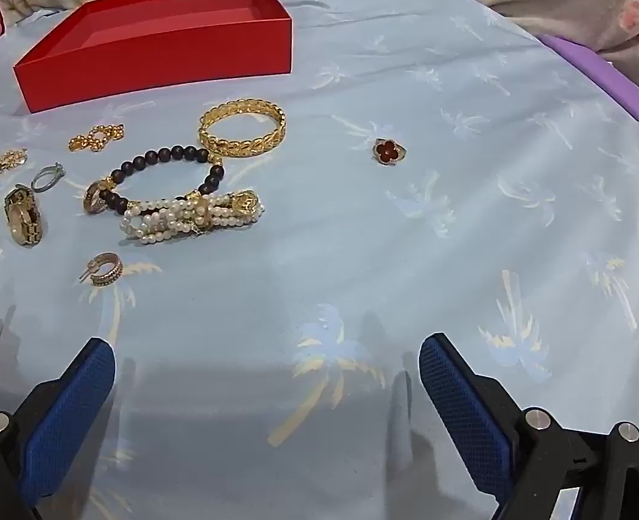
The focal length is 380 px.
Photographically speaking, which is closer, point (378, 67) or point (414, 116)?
point (414, 116)

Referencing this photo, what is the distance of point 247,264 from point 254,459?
0.274 feet

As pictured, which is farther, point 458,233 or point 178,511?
point 458,233

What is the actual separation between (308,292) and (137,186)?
11.6 centimetres

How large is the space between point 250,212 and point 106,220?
3.04 inches

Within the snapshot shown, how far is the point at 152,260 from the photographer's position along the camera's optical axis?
6.30 inches

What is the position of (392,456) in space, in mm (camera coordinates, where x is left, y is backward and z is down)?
(-27, -115, 67)

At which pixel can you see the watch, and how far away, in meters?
(21, 213), 0.152 meters

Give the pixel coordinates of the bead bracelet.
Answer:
(169, 175)

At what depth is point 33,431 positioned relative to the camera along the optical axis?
5.7 cm

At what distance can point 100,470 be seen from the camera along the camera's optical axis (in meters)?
0.099

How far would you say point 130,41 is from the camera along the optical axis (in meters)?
0.228

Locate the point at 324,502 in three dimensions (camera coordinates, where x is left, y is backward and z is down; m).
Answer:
(-0.004, -0.104, 0.078)

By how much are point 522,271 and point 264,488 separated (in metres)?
0.152

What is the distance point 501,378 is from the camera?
13.6 cm

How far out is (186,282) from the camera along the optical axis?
15.4 centimetres

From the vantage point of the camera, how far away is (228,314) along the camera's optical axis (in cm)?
14.7

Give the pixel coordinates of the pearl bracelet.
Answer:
(194, 213)

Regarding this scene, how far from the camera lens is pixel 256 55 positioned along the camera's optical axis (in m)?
0.270

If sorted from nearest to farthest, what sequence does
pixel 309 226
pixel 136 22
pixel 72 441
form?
1. pixel 72 441
2. pixel 309 226
3. pixel 136 22
